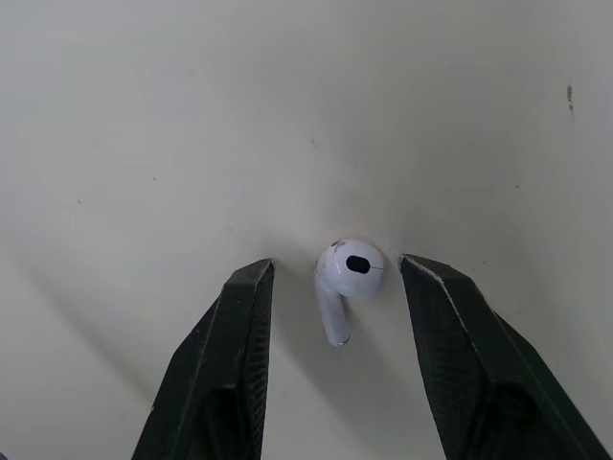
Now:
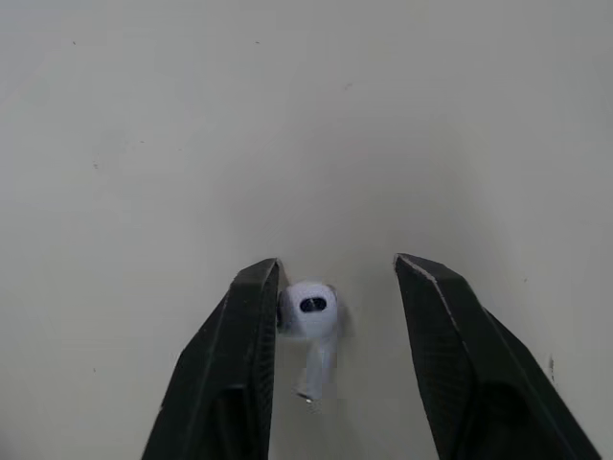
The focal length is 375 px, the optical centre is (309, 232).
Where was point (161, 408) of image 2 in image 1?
on the gripper
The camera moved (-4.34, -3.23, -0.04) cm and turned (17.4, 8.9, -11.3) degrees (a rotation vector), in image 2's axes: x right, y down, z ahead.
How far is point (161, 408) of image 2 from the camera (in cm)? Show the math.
Match in image 1: it moves with the camera, so can't triangulate
Estimated depth ≈ 5.9 cm
